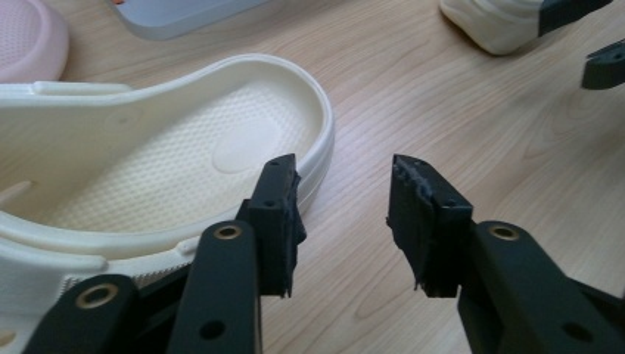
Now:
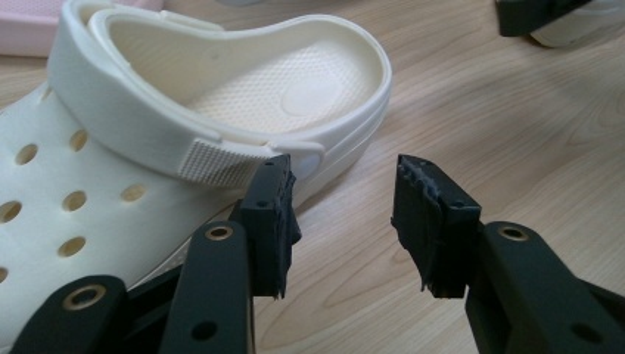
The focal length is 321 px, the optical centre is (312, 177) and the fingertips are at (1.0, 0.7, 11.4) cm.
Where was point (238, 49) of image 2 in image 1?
[151, 107]
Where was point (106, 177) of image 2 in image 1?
out of view
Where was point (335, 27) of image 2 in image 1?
[266, 66]
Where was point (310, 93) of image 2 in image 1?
[245, 144]
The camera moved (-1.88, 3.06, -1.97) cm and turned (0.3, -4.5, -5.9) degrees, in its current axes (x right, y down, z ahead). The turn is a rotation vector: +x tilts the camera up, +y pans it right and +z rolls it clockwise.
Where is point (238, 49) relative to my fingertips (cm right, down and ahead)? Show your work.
In image 1: (151, 107)
Lens distortion: small
Without the rotation = (151, 107) rotated by (-0.3, 4.5, 5.9) degrees = (189, 97)
Parallax in x = 189 − 238 = -49 px
Pixels from centre = 189 − 312 = -123 px
Depth = (focal length × move right − pixels from centre × move ahead) / parallax = (321 × (-1.88) − (-123) × (-1.97)) / (-49) = (-603.48 − 242.31) / (-49) = -845.79 / (-49) = 17.3 cm
Right of the camera = (x − centre x) × depth / focal length = (238 − 312) × 17.3 / 321 = -4.0 cm
Down from the camera = (y − centre y) × depth / focal length = (49 − 177) × 17.3 / 321 = -6.9 cm
Offset = (right, down, depth) − fingertips = (-4.0, -6.9, 17.3) − (1.0, 0.7, 11.4) = (-5.0, -7.6, 5.9) cm
Would closing now pinch that exact spot? no
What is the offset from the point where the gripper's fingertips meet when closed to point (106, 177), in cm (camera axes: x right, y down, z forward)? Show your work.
In image 1: out of view, so can't triangulate
Depth ≈ 11.1 cm
Right of the camera = (x − centre x) × depth / focal length = (106 − 312) × 11.1 / 321 = -7.1 cm
Down from the camera = (y − centre y) × depth / focal length = (177 − 177) × 11.1 / 321 = 0.0 cm
Offset = (right, down, depth) − fingertips = (-7.1, 0.0, 11.1) − (1.0, 0.7, 11.4) = (-8.1, -0.7, -0.3) cm
Would closing now pinch that exact spot? no
